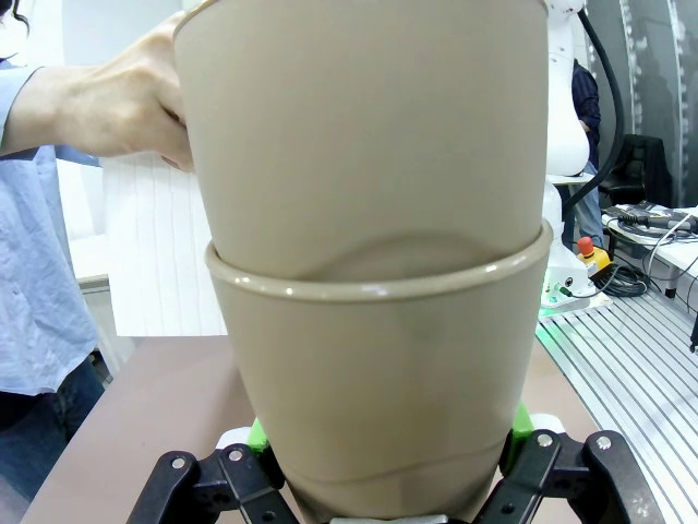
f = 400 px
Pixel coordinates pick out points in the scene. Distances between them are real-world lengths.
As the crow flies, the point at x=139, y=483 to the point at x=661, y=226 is 124 cm.
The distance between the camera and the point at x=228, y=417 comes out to 42 cm.
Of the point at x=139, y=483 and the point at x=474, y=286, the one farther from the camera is the point at x=139, y=483.
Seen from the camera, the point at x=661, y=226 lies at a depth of 84 cm.
